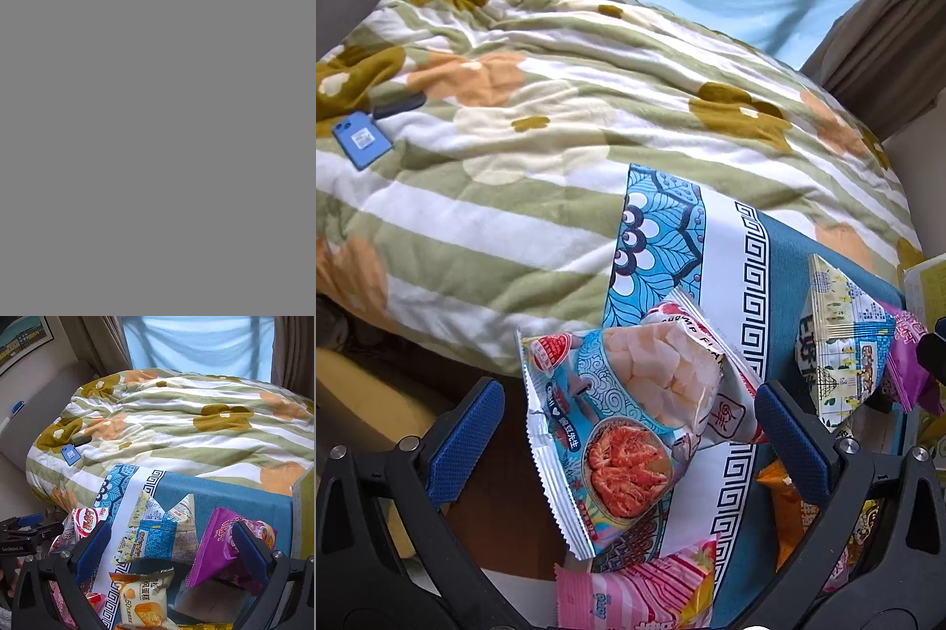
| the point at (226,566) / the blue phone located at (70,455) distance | 79.0 cm |
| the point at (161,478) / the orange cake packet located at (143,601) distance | 21.9 cm |
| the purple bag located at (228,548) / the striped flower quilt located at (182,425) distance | 56.0 cm |
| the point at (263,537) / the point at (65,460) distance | 81.5 cm |
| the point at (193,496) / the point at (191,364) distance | 122.6 cm |
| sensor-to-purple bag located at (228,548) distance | 12.3 cm |
